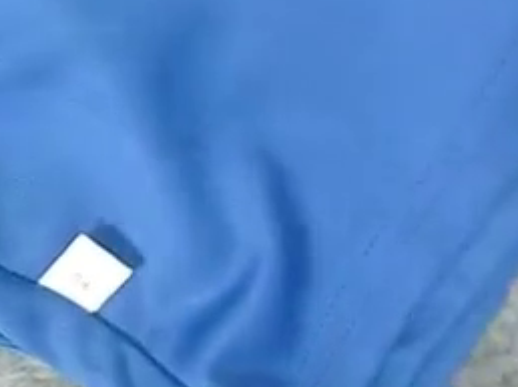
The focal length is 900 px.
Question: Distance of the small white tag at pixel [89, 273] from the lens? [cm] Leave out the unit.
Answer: 21.1

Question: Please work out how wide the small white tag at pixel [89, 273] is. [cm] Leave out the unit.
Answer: 1.5

